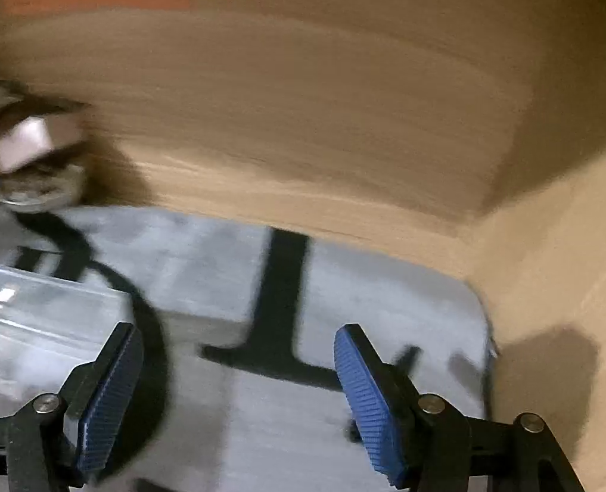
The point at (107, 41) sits 10.4 in from the camera.
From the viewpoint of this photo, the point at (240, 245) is 13.2 in away.
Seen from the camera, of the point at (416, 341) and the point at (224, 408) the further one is the point at (416, 341).
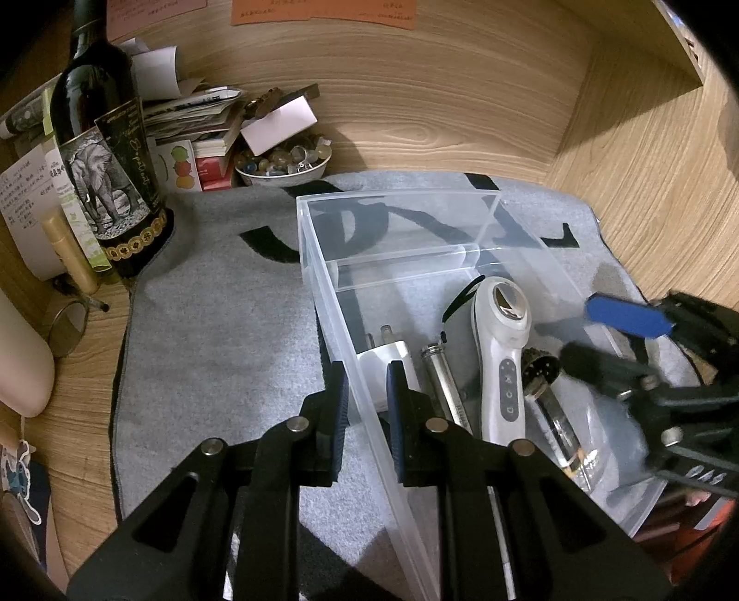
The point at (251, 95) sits 9.6 in from the camera.
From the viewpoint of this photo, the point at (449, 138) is 13.9 in away.
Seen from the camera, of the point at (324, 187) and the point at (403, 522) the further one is the point at (324, 187).
